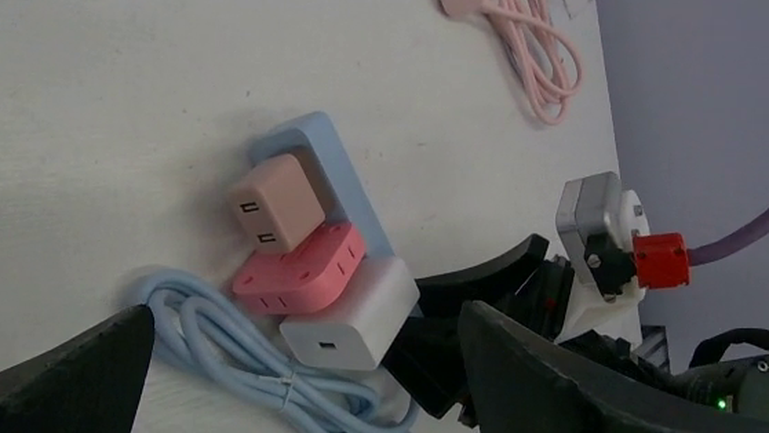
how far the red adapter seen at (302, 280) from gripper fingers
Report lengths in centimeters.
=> approx 11.4 cm
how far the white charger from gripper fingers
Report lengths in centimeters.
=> approx 11.7 cm
